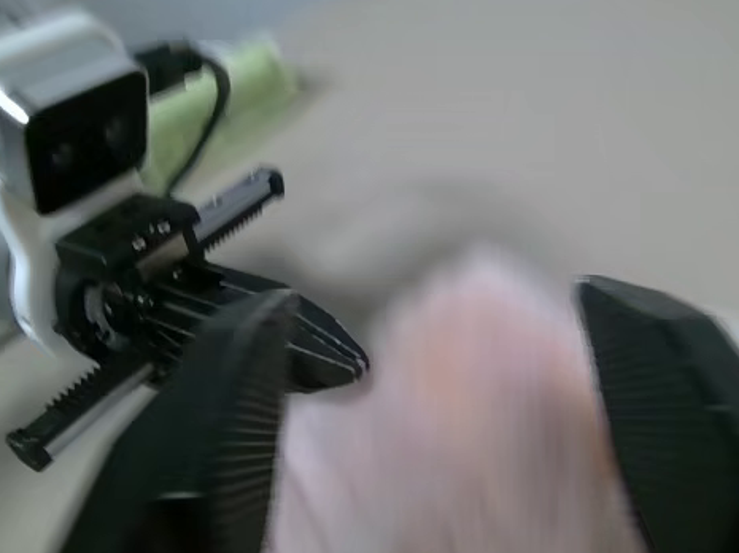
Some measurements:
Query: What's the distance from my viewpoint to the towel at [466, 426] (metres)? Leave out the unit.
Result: 0.182
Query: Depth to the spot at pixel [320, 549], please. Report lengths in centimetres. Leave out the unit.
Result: 17.8
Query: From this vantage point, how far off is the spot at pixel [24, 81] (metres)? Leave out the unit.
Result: 0.167
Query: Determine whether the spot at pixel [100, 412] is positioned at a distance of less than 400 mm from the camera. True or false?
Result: true
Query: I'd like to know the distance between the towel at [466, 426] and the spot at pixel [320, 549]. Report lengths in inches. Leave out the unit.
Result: 2.1
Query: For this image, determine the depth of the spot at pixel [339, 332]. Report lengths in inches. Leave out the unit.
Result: 7.0
